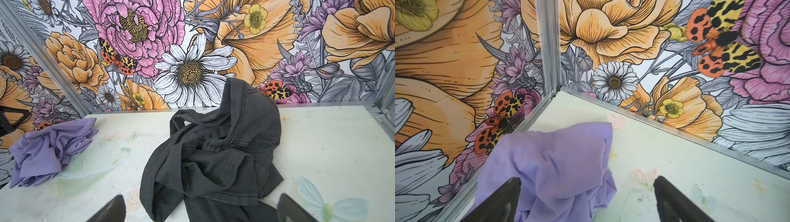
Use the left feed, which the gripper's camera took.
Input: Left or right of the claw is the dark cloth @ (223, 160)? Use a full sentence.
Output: To line up with the dark cloth @ (223, 160), the gripper must shift right.
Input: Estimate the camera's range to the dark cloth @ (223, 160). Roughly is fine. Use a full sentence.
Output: The estimated depth of the dark cloth @ (223, 160) from the camera is 0.30 metres.
